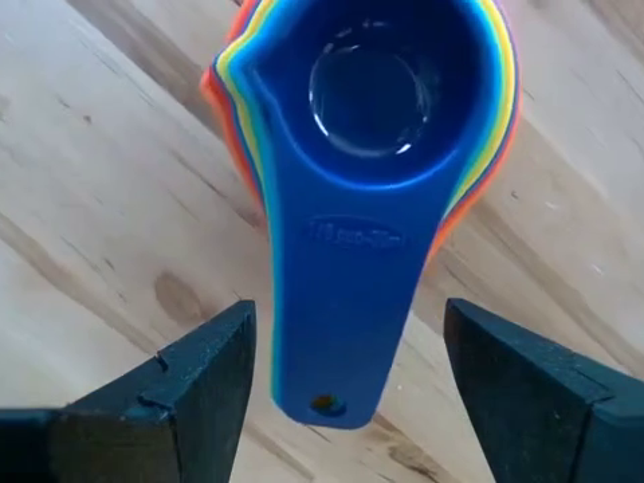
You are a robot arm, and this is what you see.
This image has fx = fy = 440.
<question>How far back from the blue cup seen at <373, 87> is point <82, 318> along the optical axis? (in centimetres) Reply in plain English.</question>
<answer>Approximately 7.6 centimetres.</answer>
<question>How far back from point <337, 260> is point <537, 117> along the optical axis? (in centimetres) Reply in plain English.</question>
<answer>Approximately 6.0 centimetres.</answer>
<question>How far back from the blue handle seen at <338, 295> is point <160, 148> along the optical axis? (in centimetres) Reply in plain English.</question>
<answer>Approximately 6.2 centimetres.</answer>
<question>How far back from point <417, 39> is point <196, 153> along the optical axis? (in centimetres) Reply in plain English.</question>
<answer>Approximately 7.0 centimetres.</answer>
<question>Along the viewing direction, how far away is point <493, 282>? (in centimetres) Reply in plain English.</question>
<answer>It's roughly 18.6 centimetres from the lens.</answer>
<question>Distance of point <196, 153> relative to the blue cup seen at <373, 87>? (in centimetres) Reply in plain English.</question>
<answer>That's roughly 9.1 centimetres.</answer>
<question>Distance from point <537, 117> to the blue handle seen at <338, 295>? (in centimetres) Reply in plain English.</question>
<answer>It comes to 11.9 centimetres.</answer>
